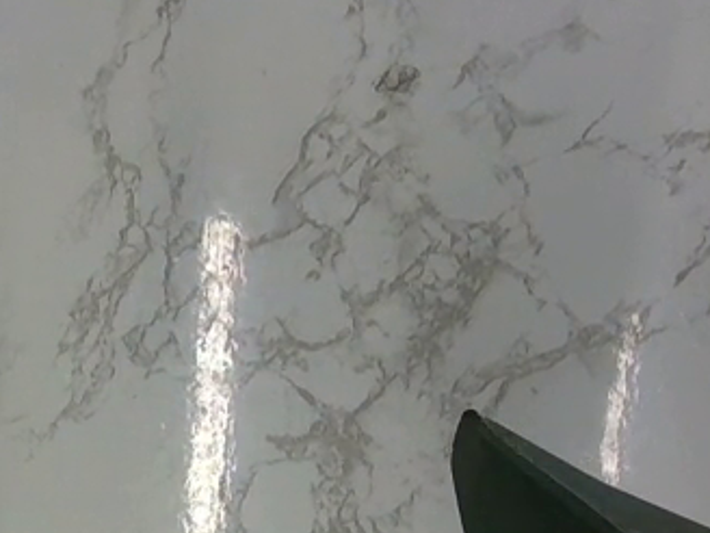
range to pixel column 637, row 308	252 millimetres
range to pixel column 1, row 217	291 millimetres
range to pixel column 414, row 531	265 millimetres
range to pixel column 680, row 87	249 millimetres
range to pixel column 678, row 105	249 millimetres
